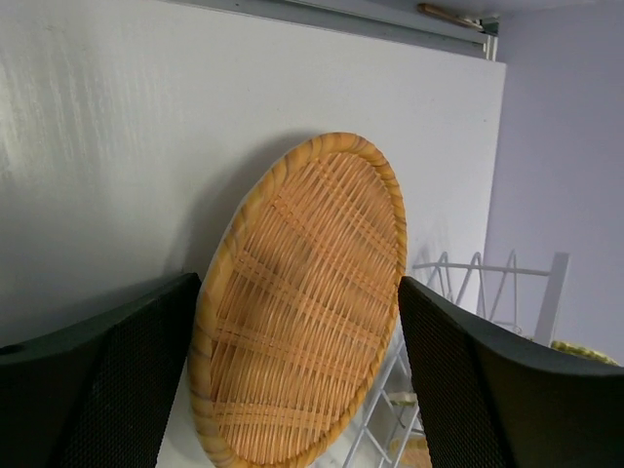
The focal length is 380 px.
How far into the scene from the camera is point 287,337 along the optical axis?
0.183m

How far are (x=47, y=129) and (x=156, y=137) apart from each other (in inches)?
1.27

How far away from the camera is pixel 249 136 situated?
0.161 metres

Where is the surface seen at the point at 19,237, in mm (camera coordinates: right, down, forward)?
(-79, 0, 102)

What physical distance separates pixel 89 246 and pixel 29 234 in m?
0.016

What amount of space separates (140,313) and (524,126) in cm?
55.7

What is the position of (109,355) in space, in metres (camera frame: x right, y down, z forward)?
(-0.046, 0.027, 0.087)

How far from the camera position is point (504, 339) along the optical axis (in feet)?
0.276

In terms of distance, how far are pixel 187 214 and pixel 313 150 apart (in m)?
0.058

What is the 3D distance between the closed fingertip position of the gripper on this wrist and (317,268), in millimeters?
44

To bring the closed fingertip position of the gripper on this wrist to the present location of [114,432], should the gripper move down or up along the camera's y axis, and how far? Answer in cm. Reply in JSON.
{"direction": "down", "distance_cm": 2.9}

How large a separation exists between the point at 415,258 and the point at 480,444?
0.279 metres

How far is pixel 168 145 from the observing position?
13.2 cm

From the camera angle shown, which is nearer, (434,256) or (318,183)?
(318,183)

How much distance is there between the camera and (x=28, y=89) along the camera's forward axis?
9.9 cm

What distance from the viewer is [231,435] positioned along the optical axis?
16.1cm

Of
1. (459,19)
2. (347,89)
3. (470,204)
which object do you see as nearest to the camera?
(347,89)

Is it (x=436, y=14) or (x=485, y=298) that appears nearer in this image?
(x=436, y=14)

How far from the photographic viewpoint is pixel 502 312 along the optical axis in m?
0.609

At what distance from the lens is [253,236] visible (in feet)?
0.501

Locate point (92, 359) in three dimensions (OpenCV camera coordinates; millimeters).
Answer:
(-46, 26, 80)

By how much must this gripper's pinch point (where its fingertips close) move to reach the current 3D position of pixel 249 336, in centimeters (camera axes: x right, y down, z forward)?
(-2.0, 2.5, 1.2)

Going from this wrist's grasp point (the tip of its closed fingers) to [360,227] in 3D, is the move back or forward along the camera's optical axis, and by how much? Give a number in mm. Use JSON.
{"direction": "forward", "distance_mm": 68}

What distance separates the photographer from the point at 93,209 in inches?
4.58

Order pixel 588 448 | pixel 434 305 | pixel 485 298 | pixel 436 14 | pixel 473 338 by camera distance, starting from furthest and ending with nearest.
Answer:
pixel 485 298 > pixel 436 14 > pixel 434 305 > pixel 473 338 > pixel 588 448

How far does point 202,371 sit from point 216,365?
1.5 cm

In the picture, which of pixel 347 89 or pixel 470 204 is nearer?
pixel 347 89
